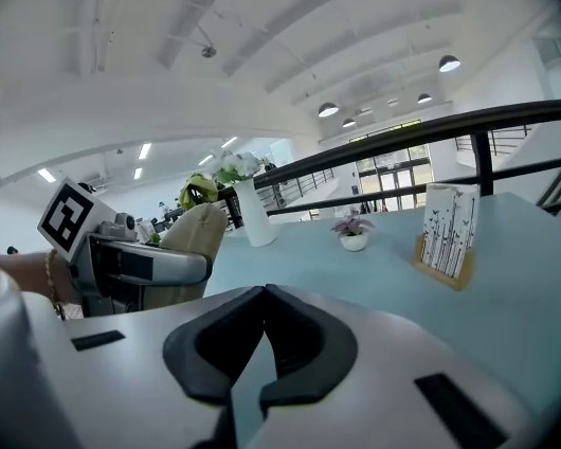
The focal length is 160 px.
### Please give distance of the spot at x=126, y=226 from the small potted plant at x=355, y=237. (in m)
0.40 metres

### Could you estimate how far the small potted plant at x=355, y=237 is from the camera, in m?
0.34 metres

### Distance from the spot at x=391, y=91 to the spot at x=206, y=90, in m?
5.77 metres

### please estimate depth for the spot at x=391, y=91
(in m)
3.77 metres

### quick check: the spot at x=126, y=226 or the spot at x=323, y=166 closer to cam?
the spot at x=126, y=226

